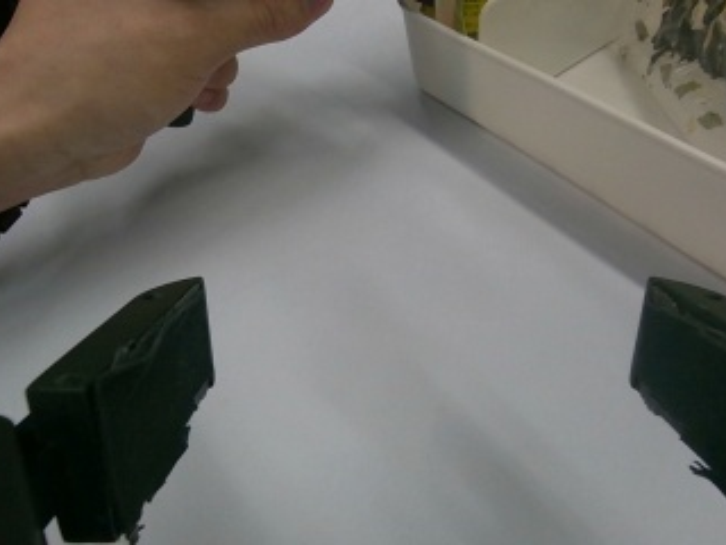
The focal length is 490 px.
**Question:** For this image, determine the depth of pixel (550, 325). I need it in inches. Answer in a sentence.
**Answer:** The camera sees pixel (550, 325) at a depth of 7.1 inches.

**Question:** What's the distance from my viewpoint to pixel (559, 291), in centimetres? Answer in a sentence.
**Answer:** Seen from the camera, pixel (559, 291) lies at a depth of 18.8 centimetres.

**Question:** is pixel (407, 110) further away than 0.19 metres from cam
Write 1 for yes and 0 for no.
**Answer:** 1

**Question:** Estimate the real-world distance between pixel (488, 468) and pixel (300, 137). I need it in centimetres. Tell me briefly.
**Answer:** Straight-line distance, pixel (488, 468) to pixel (300, 137): 19.3 centimetres.

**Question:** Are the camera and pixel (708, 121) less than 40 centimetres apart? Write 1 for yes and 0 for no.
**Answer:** 1

